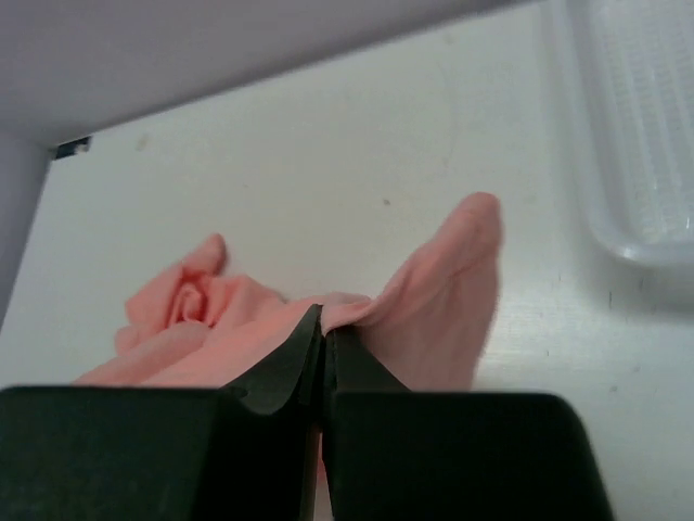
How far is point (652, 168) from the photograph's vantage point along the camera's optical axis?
0.35 m

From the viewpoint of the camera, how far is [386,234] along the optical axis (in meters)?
0.45

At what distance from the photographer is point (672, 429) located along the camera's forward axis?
301 mm

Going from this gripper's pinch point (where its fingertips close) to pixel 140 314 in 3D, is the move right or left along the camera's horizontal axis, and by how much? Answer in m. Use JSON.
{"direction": "left", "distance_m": 0.253}

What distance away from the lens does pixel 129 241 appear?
639mm

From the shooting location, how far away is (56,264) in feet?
2.34

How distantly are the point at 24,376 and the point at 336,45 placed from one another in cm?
68.7

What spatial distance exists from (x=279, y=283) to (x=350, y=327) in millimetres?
376

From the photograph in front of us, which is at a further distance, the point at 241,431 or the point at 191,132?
the point at 191,132

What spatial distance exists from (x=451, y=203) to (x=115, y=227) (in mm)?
529

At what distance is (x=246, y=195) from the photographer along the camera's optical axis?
557mm

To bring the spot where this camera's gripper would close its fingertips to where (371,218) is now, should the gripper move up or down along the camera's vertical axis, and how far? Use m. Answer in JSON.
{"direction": "up", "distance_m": 0.069}

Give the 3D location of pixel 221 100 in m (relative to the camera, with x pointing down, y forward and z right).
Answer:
(-0.251, 0.638, -0.190)

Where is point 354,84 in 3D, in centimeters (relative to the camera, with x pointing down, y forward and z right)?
(-22.9, 53.0, 0.8)

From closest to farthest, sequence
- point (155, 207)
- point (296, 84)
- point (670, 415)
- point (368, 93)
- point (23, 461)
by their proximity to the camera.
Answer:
point (23, 461), point (670, 415), point (368, 93), point (296, 84), point (155, 207)

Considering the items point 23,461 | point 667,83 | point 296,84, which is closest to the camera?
point 23,461

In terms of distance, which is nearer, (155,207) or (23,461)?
(23,461)

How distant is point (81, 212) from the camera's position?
2.371 ft

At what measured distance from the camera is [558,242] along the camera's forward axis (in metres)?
0.37

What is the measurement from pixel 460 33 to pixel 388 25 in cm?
9.0

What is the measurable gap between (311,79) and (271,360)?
545 mm

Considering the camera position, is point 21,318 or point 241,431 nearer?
point 241,431

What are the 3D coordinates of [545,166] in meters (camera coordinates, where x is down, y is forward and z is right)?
(-0.094, 0.395, 0.186)

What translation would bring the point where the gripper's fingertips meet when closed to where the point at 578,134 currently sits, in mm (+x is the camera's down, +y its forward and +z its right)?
(-114, 159, 176)

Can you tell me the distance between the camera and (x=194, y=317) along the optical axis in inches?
18.99

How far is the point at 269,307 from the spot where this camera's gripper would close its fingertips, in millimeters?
317

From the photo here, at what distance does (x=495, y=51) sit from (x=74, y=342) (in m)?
0.69
